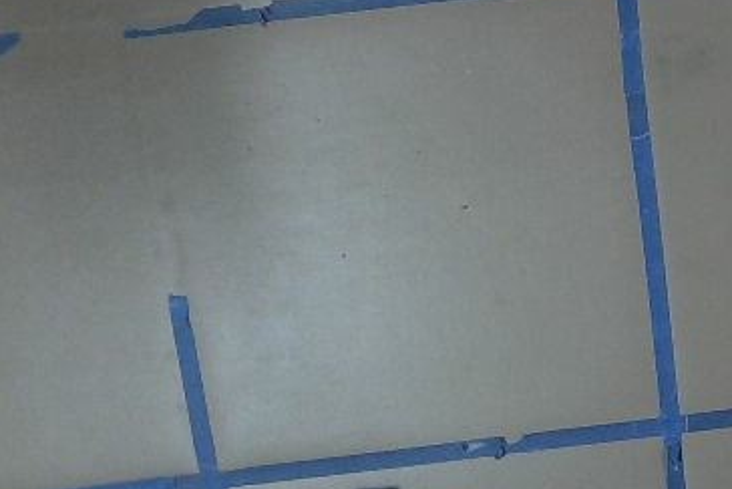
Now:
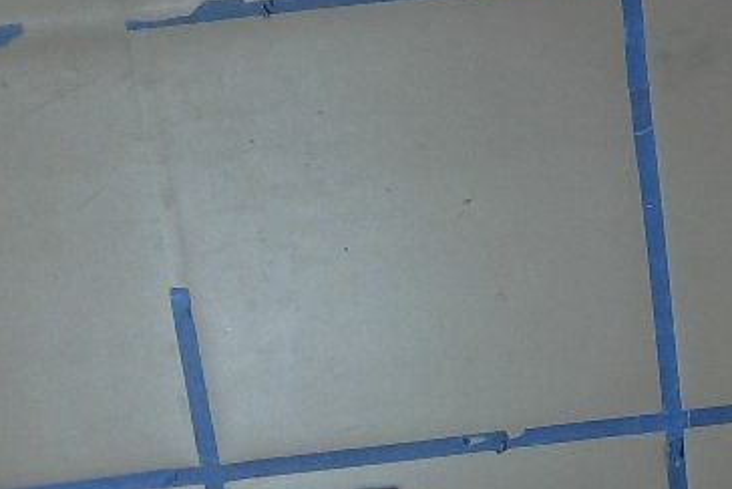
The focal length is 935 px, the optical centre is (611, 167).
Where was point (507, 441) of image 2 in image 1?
[506, 447]
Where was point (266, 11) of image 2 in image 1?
[263, 18]
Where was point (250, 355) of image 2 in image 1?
[248, 361]
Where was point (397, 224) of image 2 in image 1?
[394, 230]
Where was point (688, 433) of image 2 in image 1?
[687, 438]
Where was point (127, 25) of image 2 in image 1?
[125, 33]
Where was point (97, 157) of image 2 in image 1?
[95, 165]
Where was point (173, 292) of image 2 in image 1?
[172, 299]
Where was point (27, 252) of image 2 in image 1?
[25, 260]
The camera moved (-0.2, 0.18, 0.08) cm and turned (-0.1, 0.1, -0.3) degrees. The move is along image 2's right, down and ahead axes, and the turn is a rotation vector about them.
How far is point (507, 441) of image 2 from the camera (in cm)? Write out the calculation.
Match in image 1: (506, 447)
Lens distortion: small
Without the rotation = (506, 447) rotated by (0.1, -0.1, 0.3) degrees = (503, 445)
Shift in x = 503 - 507 = -4 px, too small to triangulate
Depth ≈ 49.8 cm
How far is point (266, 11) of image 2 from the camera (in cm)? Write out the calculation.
Match in image 1: (263, 18)
Lens distortion: small
Without the rotation = (263, 18) rotated by (0.1, -0.1, 0.3) degrees = (262, 14)
Shift in x = 262 - 266 = -4 px, too small to triangulate
Depth ≈ 46.4 cm
